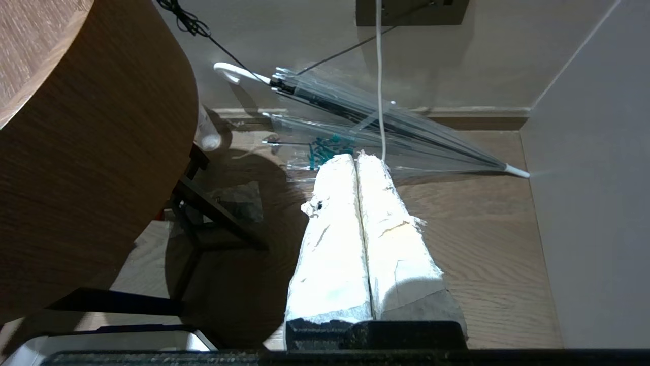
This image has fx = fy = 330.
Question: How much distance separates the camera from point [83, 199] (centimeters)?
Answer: I'd say 23.8 centimeters.

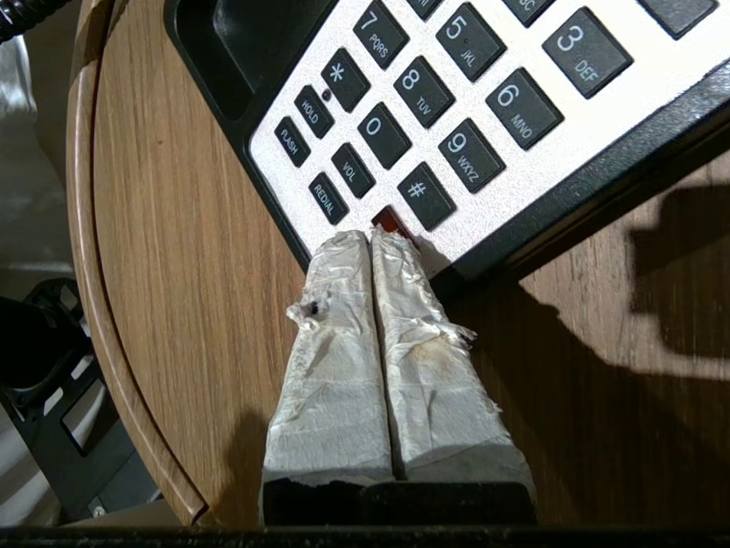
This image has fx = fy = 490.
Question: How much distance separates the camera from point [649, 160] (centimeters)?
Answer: I'd say 9.7 centimeters.

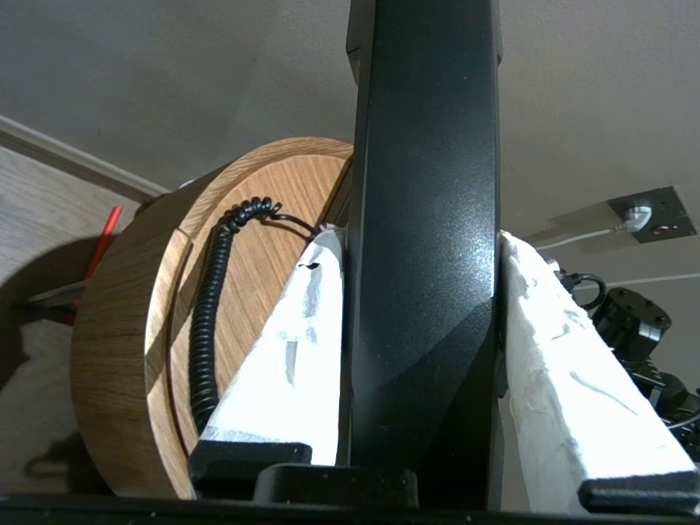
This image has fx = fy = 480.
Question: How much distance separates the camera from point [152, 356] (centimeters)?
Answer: I'd say 31.9 centimeters.

